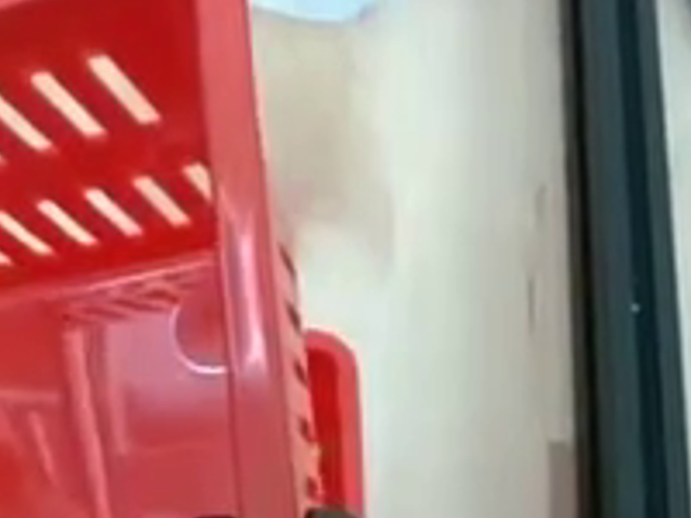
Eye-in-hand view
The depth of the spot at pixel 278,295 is 10.3 centimetres.
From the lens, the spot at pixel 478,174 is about 33.2 centimetres away.
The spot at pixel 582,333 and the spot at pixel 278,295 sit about 22.6 centimetres from each other.
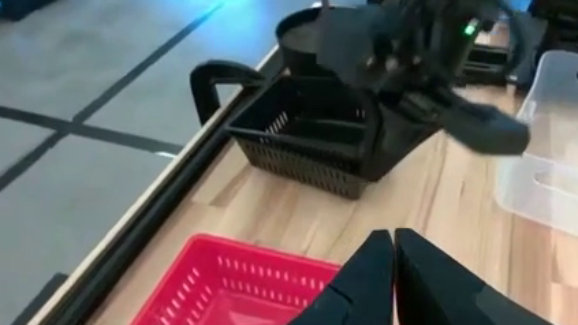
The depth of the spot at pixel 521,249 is 37.3 centimetres.
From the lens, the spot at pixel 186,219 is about 45.3 centimetres away.
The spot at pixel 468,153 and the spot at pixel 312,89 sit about 19.0 centimetres from each other.
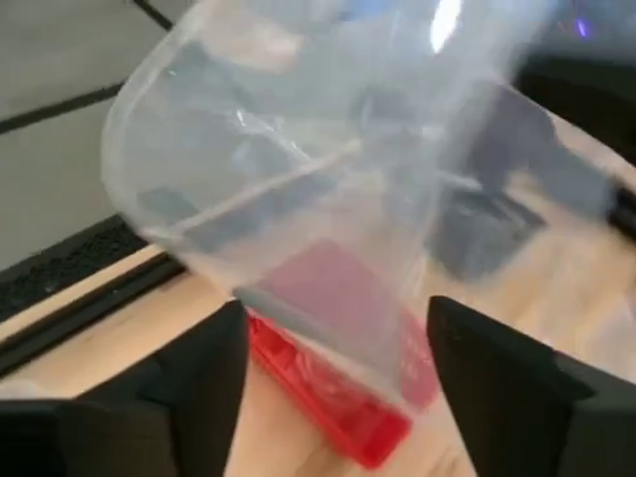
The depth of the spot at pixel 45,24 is 206.8 centimetres.
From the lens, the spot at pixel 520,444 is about 7.1 centimetres away.
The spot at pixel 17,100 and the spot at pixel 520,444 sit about 216.2 centimetres from each other.
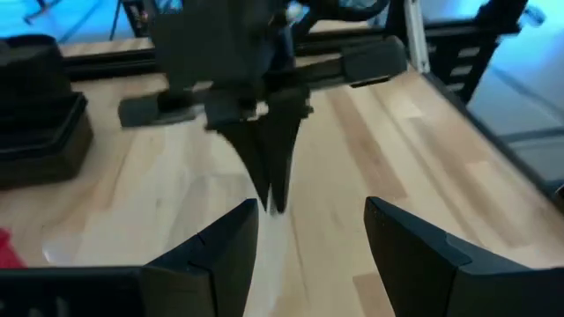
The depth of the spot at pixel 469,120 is 41.0 centimetres.
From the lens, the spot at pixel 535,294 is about 4.1 centimetres away.
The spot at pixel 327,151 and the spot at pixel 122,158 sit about 27.2 centimetres from each other.
